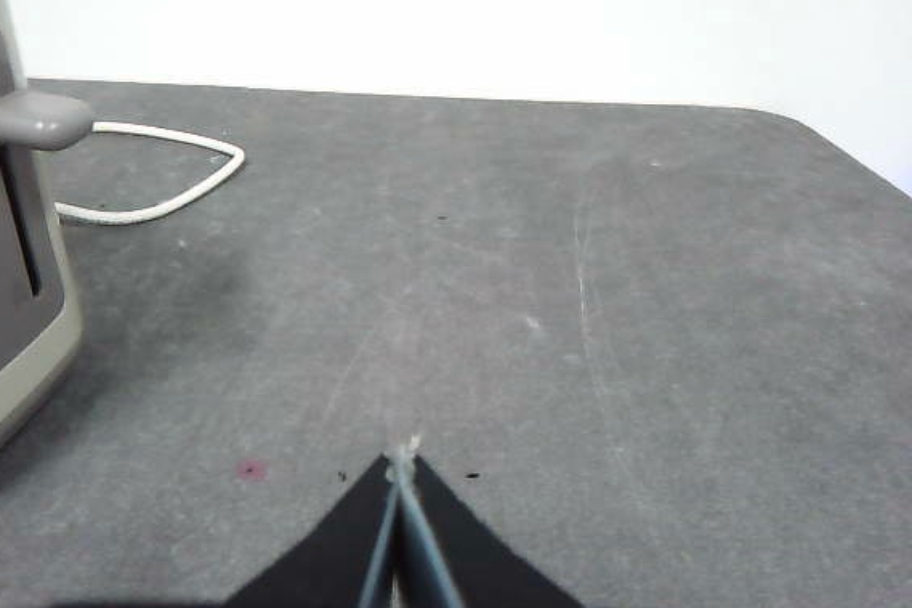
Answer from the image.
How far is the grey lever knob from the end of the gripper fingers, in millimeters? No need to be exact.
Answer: approximately 182 mm
